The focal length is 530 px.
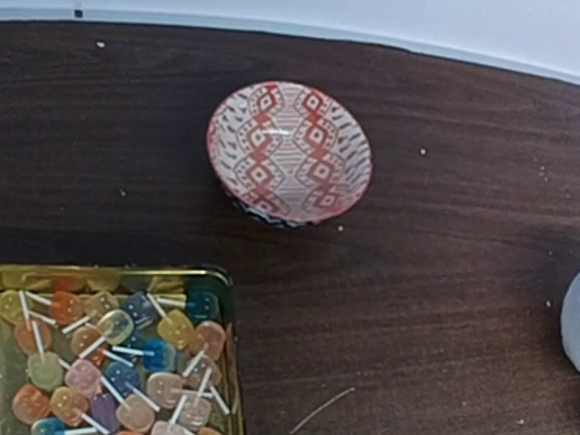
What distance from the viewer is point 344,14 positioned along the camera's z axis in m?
0.520

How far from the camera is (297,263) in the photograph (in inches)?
15.15

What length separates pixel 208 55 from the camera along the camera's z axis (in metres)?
0.462

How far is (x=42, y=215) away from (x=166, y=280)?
0.113m

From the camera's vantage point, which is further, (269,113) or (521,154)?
(521,154)

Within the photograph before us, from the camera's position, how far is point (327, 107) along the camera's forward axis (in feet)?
1.295

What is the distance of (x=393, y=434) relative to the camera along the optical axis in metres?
0.338

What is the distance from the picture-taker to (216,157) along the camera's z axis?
0.359 m

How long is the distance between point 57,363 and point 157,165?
0.553ft

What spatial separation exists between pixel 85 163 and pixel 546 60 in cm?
55.4

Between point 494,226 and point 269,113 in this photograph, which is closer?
point 269,113

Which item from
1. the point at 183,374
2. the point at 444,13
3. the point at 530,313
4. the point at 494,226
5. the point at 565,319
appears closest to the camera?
the point at 183,374

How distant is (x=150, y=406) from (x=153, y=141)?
0.204 metres

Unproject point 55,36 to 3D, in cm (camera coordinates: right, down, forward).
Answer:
(-21.7, -16.5, 43.4)

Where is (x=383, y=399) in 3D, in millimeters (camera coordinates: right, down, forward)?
(65, 127, 349)

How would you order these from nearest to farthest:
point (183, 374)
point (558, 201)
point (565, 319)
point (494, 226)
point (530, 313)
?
point (183, 374) → point (565, 319) → point (530, 313) → point (494, 226) → point (558, 201)

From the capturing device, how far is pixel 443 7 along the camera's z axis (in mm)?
519

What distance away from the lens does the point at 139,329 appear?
1.060 ft

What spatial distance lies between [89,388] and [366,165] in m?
0.240

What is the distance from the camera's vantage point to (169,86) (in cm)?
43.4

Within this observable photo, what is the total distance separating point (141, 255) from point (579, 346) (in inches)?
13.05

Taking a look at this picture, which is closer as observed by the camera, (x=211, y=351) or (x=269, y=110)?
(x=211, y=351)

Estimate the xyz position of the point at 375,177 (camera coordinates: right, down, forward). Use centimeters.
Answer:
(7.3, -3.4, 44.0)
